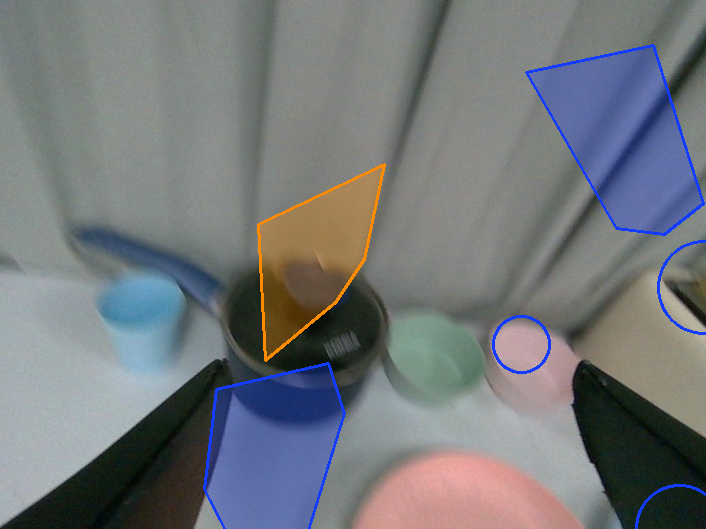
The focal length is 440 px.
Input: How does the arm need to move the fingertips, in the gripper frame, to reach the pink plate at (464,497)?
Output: 9 centimetres to the right, 32 centimetres down and 17 centimetres forward
